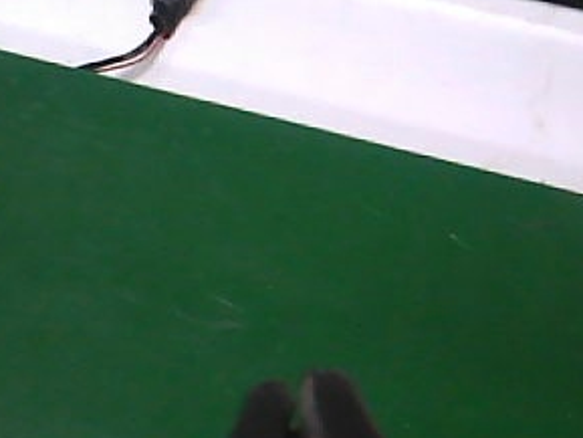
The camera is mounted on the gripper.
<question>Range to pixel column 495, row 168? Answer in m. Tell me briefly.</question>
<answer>0.449 meters or so.</answer>
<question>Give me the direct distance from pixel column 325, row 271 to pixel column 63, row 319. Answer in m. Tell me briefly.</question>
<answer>Estimated: 0.087 meters.</answer>
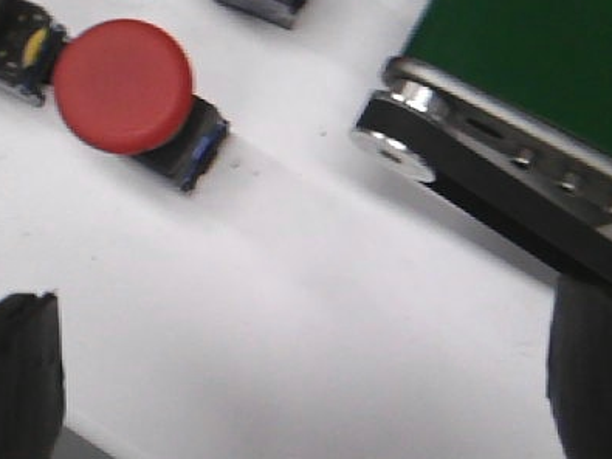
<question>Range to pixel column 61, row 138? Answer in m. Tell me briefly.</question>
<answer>0.280 meters or so.</answer>
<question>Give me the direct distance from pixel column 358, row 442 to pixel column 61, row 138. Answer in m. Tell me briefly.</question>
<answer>Estimated: 0.152 meters.</answer>
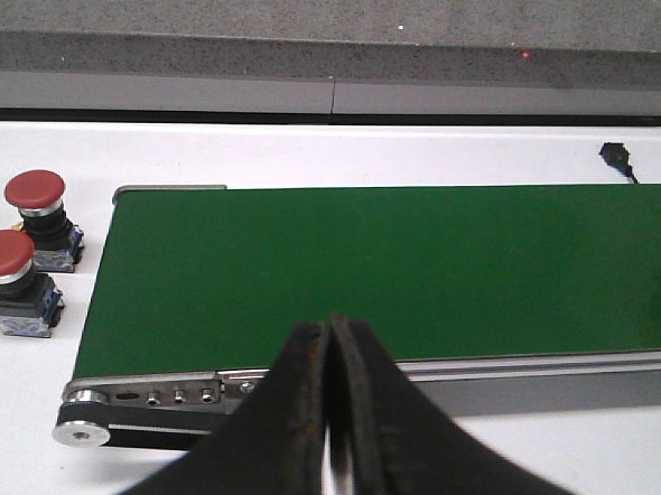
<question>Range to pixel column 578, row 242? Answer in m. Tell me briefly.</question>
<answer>0.392 meters or so.</answer>
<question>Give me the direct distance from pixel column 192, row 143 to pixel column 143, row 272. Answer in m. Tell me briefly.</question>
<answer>Estimated: 0.234 meters.</answer>
